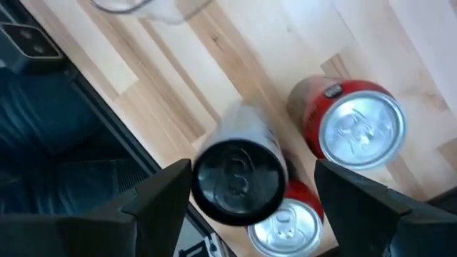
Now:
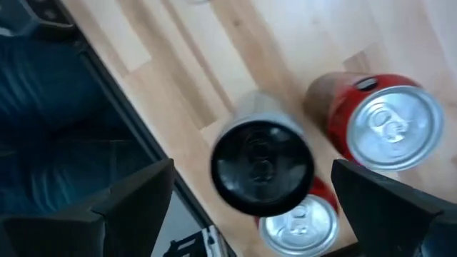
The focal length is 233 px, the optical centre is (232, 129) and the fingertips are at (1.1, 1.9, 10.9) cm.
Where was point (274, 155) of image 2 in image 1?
[249, 169]
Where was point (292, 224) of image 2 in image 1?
[278, 228]
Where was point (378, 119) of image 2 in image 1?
[346, 123]
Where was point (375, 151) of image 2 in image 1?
[347, 153]
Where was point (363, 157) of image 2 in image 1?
[336, 159]
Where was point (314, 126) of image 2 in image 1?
[296, 130]
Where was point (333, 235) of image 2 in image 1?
[318, 236]
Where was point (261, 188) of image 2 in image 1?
[239, 200]
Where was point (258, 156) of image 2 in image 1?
[234, 171]
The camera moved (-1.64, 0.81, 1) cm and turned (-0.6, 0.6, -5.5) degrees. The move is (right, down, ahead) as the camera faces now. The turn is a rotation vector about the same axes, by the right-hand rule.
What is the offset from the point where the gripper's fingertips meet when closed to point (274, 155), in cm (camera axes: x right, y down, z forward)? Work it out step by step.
In image 1: (249, 169)
Lens distortion: small
With the camera's turn undone = (249, 169) rotated by (0.6, -0.6, 5.5) degrees = (243, 168)
Parallax in x = 243 − 274 = -31 px
Pixels from centre = 243 − 232 = 11 px
Depth = (focal length × move right − pixels from centre × move ahead) ÷ parallax = (233 × (-1.64) − 11 × 1) ÷ (-31) = (-382.12 − 11) ÷ (-31) = -393.12 ÷ (-31) = 12.7 cm
Right of the camera = (x − centre x) × depth ÷ focal length = (274 − 232) × 12.7 ÷ 233 = 2.3 cm
Down from the camera = (y − centre y) × depth ÷ focal length = (155 − 129) × 12.7 ÷ 233 = 1.4 cm
Offset = (right, down, depth) − fingertips = (2.3, 1.4, 12.7) − (1.1, 1.9, 10.9) = (1.2, -0.5, 1.8) cm
Would the fingertips close on that exact spot? no
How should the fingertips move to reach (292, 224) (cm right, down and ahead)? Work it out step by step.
In image 1: (278, 228)
Lens distortion: small
With the camera's turn undone = (278, 228) rotated by (0.6, -0.6, 5.5) degrees = (266, 229)
Parallax in x = 266 − 292 = -26 px
Pixels from centre = 266 − 232 = 34 px
Depth = (focal length × move right − pixels from centre × move ahead) ÷ parallax = (233 × (-1.64) − 34 × 1) ÷ (-26) = (-382.12 − 34) ÷ (-26) = -416.12 ÷ (-26) = 16.0 cm
Right of the camera = (x − centre x) × depth ÷ focal length = (292 − 232) × 16.0 ÷ 233 = 4.1 cm
Down from the camera = (y − centre y) × depth ÷ focal length = (224 − 129) × 16.0 ÷ 233 = 6.5 cm
Offset = (right, down, depth) − fingertips = (4.1, 6.5, 16.0) − (1.1, 1.9, 10.9) = (3.0, 4.6, 5.1) cm
Would the fingertips close on that exact spot? no
